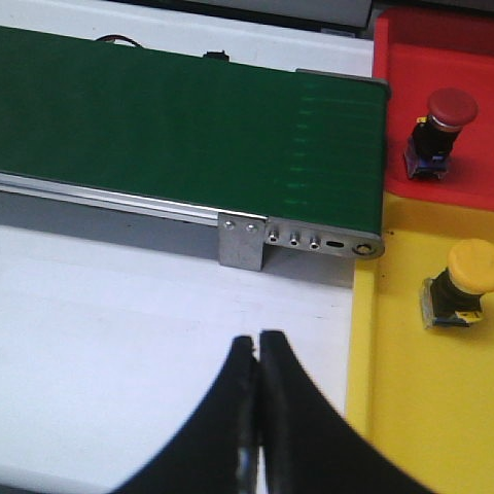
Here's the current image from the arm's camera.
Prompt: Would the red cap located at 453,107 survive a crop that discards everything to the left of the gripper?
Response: Yes.

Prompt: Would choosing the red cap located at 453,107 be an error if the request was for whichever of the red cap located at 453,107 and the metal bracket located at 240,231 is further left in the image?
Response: Yes.

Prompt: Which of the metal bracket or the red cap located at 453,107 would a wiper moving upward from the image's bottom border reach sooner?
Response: The metal bracket.

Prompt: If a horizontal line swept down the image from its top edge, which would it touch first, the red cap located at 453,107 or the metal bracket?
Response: The red cap.

